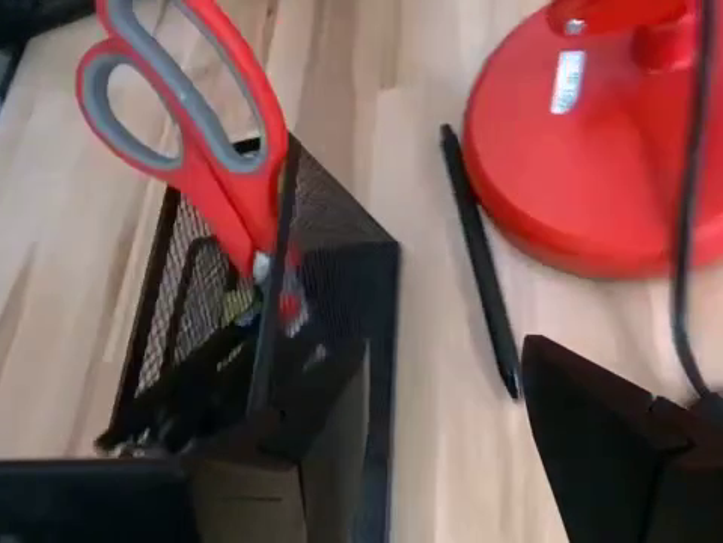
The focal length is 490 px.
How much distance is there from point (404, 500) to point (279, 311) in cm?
11.1

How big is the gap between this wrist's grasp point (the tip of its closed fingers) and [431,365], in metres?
0.120

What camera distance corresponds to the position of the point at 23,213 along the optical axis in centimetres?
42.4

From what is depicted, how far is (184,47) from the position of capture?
40.9cm

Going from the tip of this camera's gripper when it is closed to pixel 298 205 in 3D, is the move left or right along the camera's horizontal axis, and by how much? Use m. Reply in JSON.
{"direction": "left", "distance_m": 0.041}

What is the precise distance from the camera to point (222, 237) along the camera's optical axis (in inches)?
7.16

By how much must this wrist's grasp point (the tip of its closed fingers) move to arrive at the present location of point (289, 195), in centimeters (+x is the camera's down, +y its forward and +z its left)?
(-4.4, 5.5, 4.4)

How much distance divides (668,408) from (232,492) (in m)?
0.060

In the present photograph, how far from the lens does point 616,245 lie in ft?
0.603

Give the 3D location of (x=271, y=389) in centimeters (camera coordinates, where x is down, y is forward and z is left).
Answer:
(3.5, 14.6, 2.6)

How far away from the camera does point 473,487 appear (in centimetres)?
19.8

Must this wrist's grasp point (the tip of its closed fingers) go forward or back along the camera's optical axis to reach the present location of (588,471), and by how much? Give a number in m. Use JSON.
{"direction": "back", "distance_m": 0.035}

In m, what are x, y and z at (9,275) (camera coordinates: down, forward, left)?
(0.003, 0.400, 0.270)

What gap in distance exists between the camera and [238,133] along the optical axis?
0.342 m

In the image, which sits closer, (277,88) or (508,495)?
(508,495)

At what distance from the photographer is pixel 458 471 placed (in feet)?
0.665

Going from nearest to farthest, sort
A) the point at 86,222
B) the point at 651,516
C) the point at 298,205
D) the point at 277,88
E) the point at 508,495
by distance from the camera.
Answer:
the point at 651,516 < the point at 298,205 < the point at 508,495 < the point at 277,88 < the point at 86,222

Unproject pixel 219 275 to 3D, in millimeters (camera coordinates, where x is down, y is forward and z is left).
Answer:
(1, 190, 53)

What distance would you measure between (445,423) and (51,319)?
29.2cm

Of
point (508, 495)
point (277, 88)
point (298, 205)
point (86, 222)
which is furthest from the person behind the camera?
point (86, 222)

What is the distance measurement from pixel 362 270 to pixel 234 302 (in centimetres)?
6.0

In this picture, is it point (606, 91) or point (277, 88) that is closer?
point (606, 91)

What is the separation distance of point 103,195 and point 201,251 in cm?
24.1

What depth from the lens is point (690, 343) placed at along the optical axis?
0.179 m

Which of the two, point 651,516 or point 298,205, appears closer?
point 651,516

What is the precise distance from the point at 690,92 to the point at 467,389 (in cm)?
15.4

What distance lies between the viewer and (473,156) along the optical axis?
0.739ft
